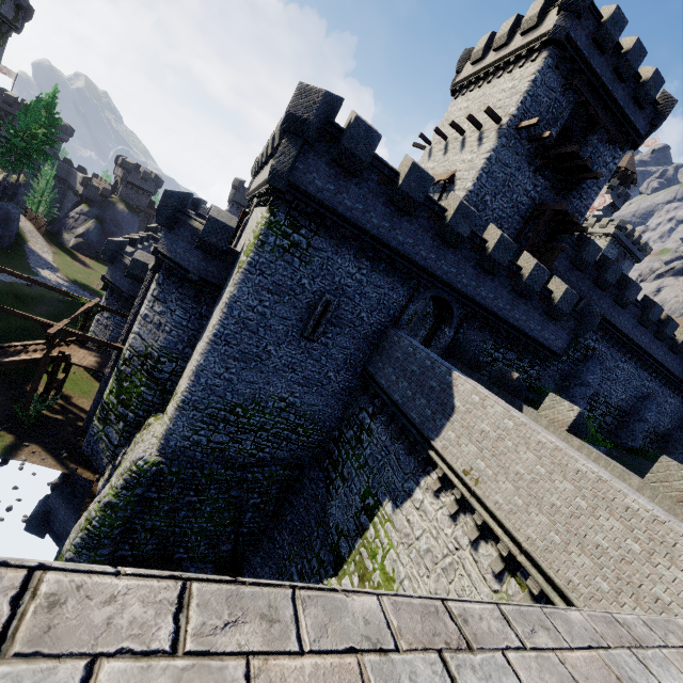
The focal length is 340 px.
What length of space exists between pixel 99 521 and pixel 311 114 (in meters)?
19.6

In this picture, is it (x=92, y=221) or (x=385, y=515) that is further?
(x=92, y=221)

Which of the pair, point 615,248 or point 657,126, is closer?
point 657,126

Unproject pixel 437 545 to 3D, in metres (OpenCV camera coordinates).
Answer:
(3.09, 6.62, 11.05)

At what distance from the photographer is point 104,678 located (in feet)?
2.51

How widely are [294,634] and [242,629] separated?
0.55 feet

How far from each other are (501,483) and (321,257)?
11341 millimetres

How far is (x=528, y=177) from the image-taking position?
74.5 ft

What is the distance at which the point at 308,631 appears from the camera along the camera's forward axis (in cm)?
109

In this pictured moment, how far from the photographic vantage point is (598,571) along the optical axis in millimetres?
7109

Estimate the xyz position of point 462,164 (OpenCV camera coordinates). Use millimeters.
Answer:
(8324, -12138, 23469)

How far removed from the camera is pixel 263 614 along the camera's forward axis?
107 cm

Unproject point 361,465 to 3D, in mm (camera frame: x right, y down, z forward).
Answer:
(925, 5822, 15992)

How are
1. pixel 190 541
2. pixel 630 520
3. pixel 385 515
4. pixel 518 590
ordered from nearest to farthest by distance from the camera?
pixel 630 520 < pixel 518 590 < pixel 385 515 < pixel 190 541

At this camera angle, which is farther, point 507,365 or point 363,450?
point 507,365

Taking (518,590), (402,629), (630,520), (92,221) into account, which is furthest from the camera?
(92,221)

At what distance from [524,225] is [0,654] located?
28.0 m

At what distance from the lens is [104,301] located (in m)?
29.5

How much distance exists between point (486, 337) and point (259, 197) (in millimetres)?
15360

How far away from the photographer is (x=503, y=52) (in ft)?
77.8

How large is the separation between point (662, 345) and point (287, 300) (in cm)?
3328

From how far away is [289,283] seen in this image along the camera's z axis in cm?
1569

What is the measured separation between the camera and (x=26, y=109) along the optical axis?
41.2 meters
